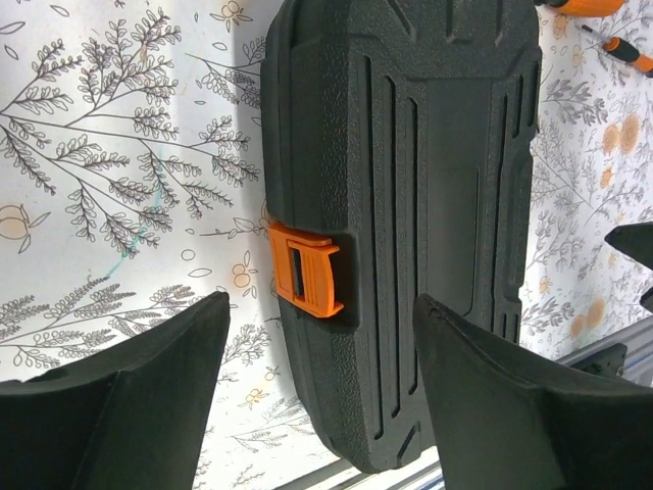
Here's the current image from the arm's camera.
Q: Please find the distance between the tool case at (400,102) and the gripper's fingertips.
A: about 0.084 m
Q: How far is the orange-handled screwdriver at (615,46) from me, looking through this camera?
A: about 0.337 m
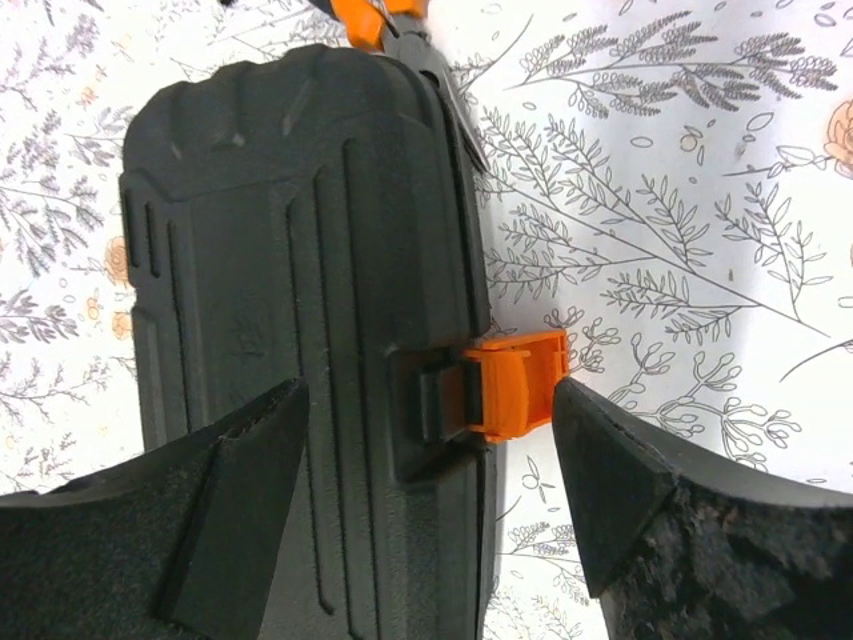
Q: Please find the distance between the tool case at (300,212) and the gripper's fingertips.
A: about 0.075 m
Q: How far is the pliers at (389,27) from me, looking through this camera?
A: about 0.219 m
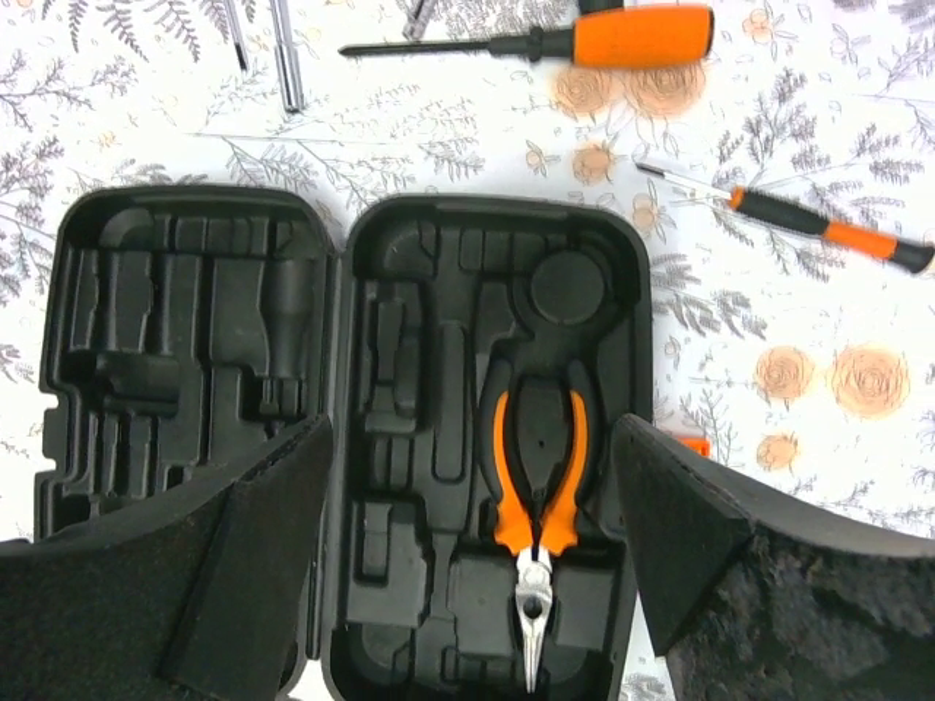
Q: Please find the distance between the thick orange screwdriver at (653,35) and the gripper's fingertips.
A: about 0.221 m
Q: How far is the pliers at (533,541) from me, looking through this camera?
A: about 0.272 m
